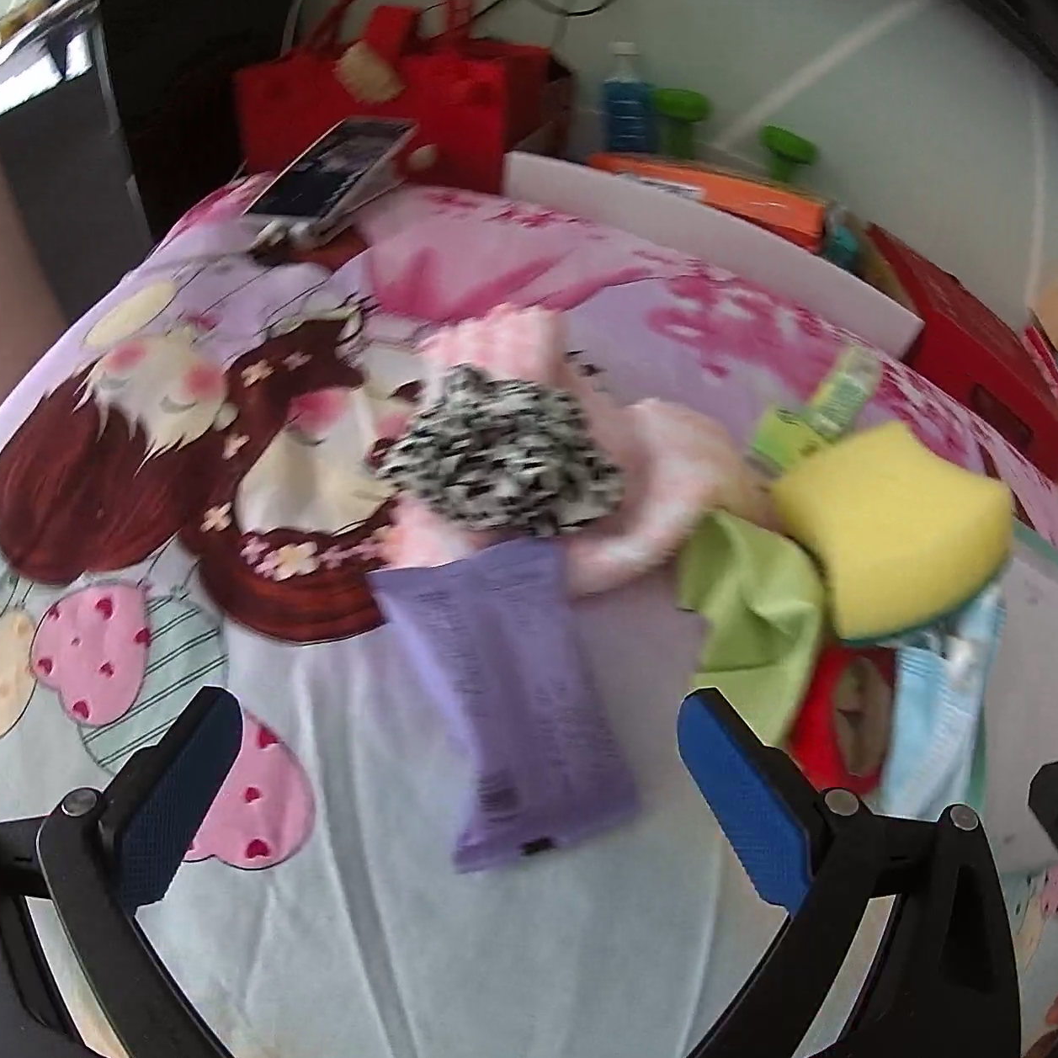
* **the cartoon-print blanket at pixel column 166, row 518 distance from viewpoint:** 0.199 m
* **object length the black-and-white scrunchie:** 0.078 m
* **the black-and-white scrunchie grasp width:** 0.052 m
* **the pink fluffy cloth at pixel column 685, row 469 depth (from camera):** 0.170 m
